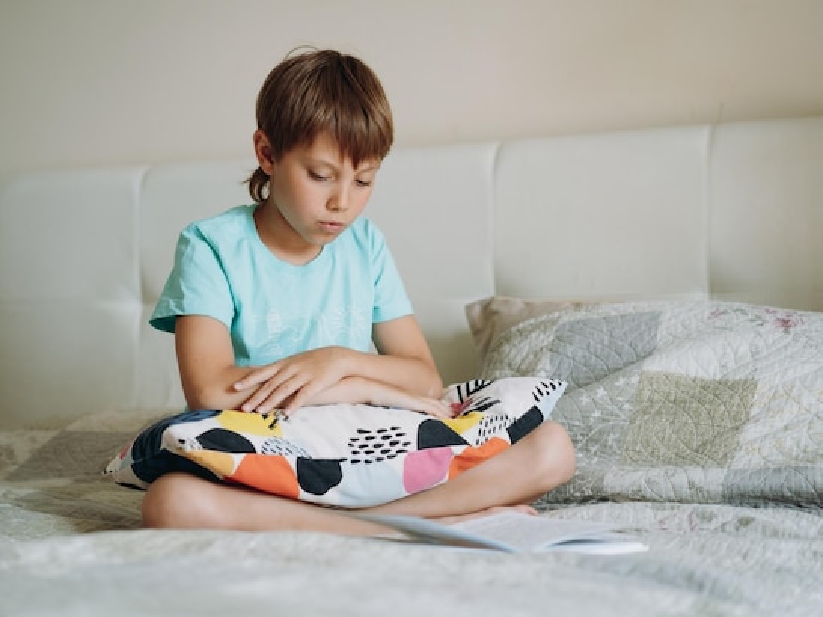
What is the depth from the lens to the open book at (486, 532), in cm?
100.9
